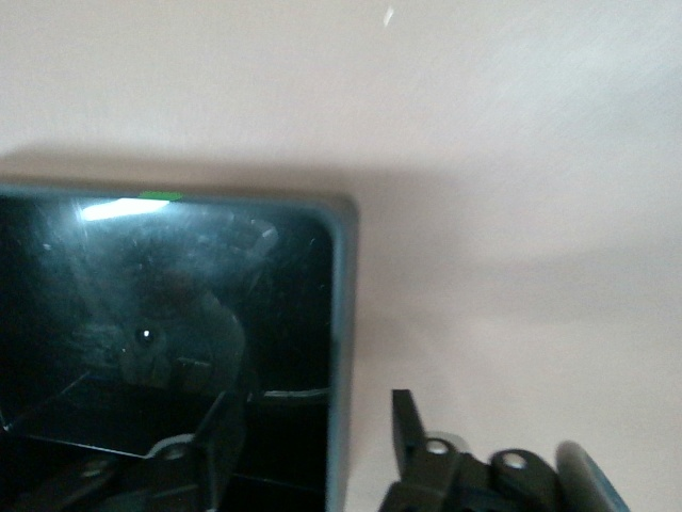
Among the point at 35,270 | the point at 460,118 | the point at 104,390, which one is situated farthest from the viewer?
the point at 104,390

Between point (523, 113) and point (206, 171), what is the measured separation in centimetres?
19.9

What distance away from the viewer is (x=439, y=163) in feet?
0.809

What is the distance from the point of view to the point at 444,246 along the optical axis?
0.259 m

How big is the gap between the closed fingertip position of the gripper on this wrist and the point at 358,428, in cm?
15.9

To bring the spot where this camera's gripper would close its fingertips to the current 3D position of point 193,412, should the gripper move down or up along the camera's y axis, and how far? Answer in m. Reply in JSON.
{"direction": "down", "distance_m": 0.048}

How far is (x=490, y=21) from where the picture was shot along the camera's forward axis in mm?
222

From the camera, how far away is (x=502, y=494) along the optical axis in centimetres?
9.9

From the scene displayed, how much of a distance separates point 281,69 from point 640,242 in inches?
9.24

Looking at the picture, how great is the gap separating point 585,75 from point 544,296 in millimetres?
127

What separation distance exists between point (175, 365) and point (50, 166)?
168 millimetres

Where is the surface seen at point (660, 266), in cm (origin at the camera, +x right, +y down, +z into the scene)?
(18.4, 0.5, 23.7)

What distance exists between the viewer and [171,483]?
97 millimetres

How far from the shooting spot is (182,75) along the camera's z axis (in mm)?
259

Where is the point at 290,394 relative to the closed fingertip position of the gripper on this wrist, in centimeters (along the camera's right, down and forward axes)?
(-2.5, 3.2, 11.4)

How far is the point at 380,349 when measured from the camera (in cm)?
28.6

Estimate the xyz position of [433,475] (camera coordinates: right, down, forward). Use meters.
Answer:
(0.022, 0.053, 0.100)

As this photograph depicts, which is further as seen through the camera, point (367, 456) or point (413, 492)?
point (367, 456)

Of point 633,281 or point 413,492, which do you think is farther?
point 633,281

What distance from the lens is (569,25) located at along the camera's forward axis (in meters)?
0.215

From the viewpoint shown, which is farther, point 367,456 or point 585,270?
point 367,456

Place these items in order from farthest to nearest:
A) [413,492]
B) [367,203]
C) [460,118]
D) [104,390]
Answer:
1. [104,390]
2. [367,203]
3. [460,118]
4. [413,492]

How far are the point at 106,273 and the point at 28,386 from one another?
0.117 m

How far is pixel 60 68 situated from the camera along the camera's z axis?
0.272 metres

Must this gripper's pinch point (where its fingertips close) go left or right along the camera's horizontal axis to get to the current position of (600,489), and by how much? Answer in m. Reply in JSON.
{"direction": "right", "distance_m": 0.068}

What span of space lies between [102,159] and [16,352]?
0.508ft

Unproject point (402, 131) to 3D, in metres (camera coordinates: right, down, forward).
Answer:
(0.035, -0.075, 0.246)
